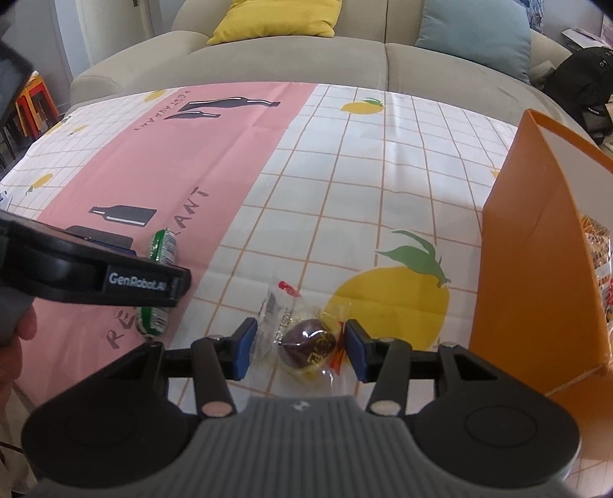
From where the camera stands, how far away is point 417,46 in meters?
0.76

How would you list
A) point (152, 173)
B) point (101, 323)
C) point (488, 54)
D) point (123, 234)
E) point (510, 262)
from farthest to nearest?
point (488, 54) → point (152, 173) → point (123, 234) → point (101, 323) → point (510, 262)

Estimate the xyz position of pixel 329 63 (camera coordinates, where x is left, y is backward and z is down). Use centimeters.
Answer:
(-5.8, -53.7, -44.1)

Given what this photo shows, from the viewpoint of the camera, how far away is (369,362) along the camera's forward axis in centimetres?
9.3

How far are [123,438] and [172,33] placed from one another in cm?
138.3

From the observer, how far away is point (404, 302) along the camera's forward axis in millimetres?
187

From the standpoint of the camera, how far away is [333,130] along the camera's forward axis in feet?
1.09

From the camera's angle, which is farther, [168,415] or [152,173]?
[152,173]

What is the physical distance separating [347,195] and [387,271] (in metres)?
0.09

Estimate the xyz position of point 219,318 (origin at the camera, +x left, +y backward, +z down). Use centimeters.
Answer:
(5.5, -18.2, 3.9)

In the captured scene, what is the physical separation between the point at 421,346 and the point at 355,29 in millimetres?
1149

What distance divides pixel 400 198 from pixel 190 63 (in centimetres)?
74.1

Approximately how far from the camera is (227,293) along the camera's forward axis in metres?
0.19

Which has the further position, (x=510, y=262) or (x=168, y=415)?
(x=510, y=262)

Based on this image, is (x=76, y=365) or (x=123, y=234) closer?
(x=76, y=365)

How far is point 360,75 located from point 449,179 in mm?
385

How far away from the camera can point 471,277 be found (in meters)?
0.20

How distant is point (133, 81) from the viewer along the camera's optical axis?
2.073ft

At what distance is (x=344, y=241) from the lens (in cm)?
22.0

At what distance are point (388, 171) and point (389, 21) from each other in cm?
100.0

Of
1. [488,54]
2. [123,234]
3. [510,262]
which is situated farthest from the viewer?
[488,54]

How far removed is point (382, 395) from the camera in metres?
0.06

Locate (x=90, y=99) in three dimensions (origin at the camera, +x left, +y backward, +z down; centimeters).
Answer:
(69.1, -62.6, -52.0)
